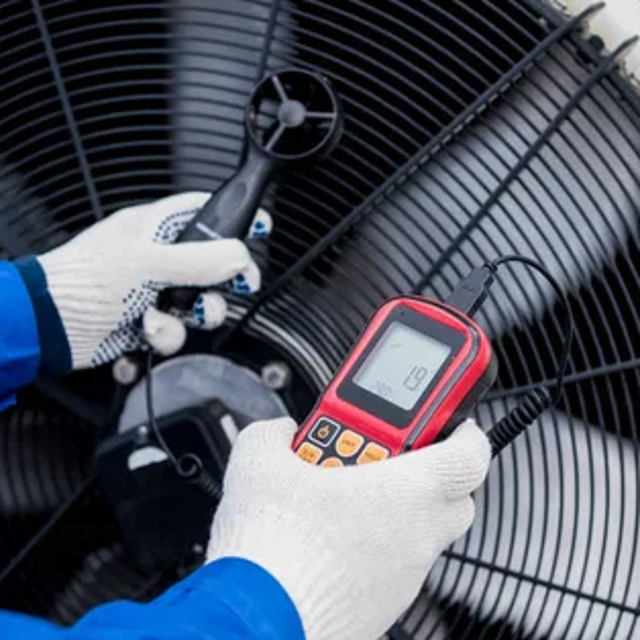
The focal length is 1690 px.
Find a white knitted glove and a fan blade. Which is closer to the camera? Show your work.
White knitted glove: at (345, 528), depth ~ 104.3 cm
Fan blade: at (502, 206), depth ~ 117.1 cm
Comparison: 104.3 < 117.1
Closer to the camera: white knitted glove
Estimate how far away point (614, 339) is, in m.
1.181
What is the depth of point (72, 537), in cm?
127.2
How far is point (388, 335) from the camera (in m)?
1.086
